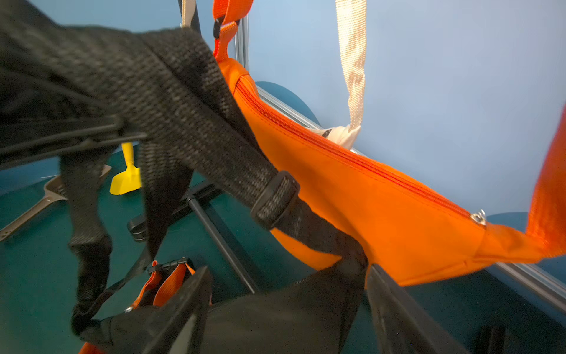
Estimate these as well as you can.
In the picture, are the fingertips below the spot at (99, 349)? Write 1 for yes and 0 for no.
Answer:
0.
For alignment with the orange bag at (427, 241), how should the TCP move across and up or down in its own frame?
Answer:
It's 0.125 m right and 0.045 m down in the gripper's frame.
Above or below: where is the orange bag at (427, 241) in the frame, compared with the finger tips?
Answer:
In the frame, the orange bag at (427, 241) is above the finger tips.
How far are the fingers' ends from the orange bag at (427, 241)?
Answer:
Distance is 0.151 m.
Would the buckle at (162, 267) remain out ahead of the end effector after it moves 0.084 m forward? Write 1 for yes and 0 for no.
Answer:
1
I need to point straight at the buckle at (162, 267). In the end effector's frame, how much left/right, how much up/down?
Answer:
To line the gripper up with the buckle at (162, 267) in its own frame, it should move 0.214 m left and 0.205 m down.
